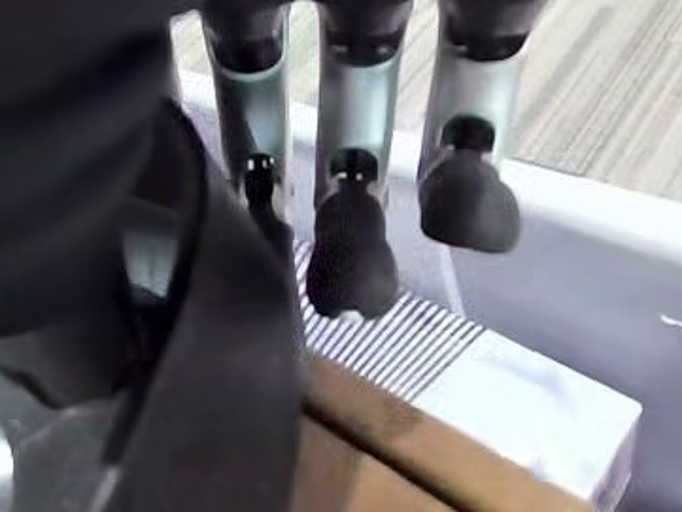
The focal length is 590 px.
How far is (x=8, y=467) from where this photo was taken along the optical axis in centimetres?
11.3

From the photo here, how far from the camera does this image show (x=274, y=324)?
0.09 m

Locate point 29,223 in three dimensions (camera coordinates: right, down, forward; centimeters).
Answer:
(-3.3, -0.3, 5.9)

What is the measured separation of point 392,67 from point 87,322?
7.9 cm

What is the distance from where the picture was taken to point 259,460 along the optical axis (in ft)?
0.28

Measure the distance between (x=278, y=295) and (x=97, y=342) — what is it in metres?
0.03

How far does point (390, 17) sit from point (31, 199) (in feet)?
0.23

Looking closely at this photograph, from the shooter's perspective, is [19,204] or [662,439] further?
[662,439]

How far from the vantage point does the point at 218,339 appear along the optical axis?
76 mm

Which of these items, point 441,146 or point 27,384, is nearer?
point 27,384

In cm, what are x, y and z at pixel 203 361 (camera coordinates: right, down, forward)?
(-1.7, 1.3, 7.4)

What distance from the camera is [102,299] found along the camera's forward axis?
7.0 centimetres

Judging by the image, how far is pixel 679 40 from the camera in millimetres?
837

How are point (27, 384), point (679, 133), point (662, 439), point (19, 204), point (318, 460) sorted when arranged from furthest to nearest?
point (679, 133), point (662, 439), point (318, 460), point (27, 384), point (19, 204)

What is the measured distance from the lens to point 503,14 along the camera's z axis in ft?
0.31

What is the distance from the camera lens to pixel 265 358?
3.39 inches

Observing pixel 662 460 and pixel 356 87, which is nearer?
pixel 356 87

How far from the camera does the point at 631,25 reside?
34.14 inches

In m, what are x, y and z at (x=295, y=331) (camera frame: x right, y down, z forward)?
(-0.007, 0.012, 0.096)

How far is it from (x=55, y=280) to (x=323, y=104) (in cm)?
7.6

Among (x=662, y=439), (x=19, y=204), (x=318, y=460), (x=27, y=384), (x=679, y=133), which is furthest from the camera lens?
(x=679, y=133)

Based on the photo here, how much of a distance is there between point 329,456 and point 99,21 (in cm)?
8.3

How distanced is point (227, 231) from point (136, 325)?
18mm
